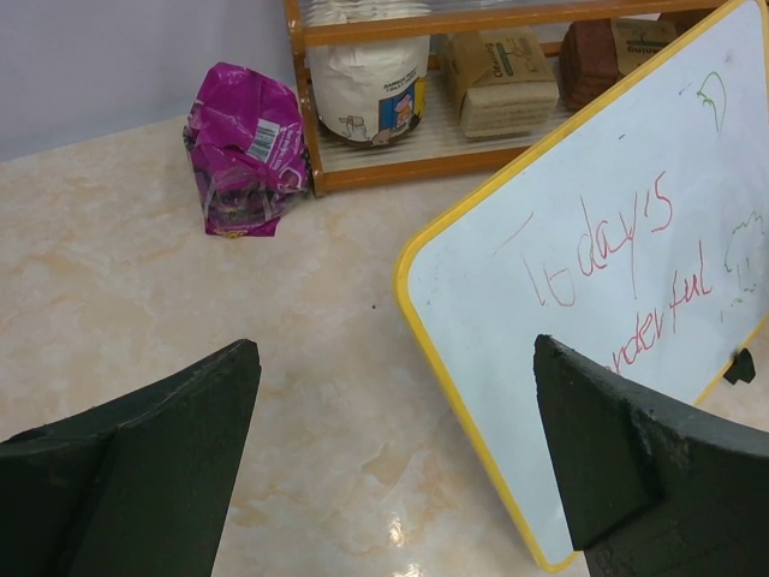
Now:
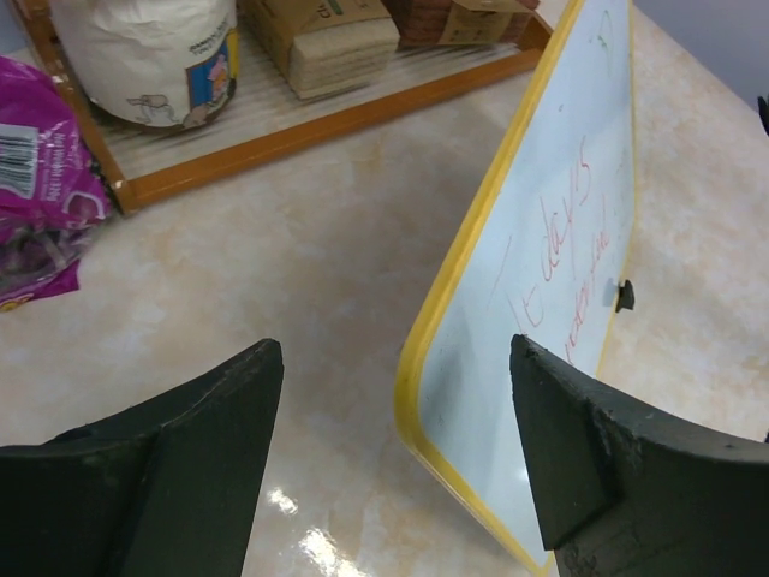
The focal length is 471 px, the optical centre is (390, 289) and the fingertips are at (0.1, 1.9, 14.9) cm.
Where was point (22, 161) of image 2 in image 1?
[266, 144]
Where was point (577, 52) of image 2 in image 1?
[653, 98]
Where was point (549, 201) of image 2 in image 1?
[596, 207]
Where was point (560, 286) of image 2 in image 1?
[607, 290]
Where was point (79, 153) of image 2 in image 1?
[298, 144]
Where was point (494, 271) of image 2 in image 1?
[505, 231]
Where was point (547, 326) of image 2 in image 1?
[581, 316]
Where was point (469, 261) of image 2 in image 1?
[471, 210]
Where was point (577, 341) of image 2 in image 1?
[635, 362]
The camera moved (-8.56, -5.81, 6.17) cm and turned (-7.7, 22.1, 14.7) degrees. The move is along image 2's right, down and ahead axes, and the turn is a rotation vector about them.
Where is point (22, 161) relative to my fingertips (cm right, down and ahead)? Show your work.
Match in image 1: (266, 144)
Lens distortion: small
With the camera's turn undone = (266, 144) rotated by (7.7, -22.1, -14.7) degrees = (-33, 103)
Parallax in y = 103 − 161 = -58 px
Pixels from centre = 103 − 289 = -186 px
Depth = (focal length × move down − pixels from centre × move ahead) ÷ parallax = (471 × (-5.81) − (-186) × 6.17) ÷ (-58) = (-2736.51 − (-1147.62)) ÷ (-58) = -1588.89 ÷ (-58) = 27.4 cm
Right of the camera ≈ -21.8 cm
Down from the camera ≈ -7.5 cm
Offset = (right, down, depth) − fingertips = (-21.8, -7.5, 27.4) − (0.1, 1.9, 14.9) = (-21.9, -9.4, 12.5) cm
Is that point where the fingertips would close? no
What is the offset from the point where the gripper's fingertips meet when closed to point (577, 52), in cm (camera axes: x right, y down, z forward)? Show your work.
Match in image 1: (653, 98)
Lens distortion: small
With the camera's turn undone = (653, 98) rotated by (7.7, -22.1, -14.7) degrees = (400, 9)
Parallax in x = 400 − 577 = -177 px
Pixels from centre = 400 − 390 = 10 px
Depth = (focal length × move right − pixels from centre × move ahead) ÷ parallax = (471 × (-8.56) − 10 × 6.17) ÷ (-177) = (-4031.76 − 61.7) ÷ (-177) = -4093.46 ÷ (-177) = 23.1 cm
Right of the camera ≈ 9.3 cm
Down from the camera ≈ -11.8 cm
Offset = (right, down, depth) − fingertips = (9.3, -11.8, 23.1) − (0.1, 1.9, 14.9) = (9.2, -13.7, 8.2) cm
Is that point where the fingertips would close? no
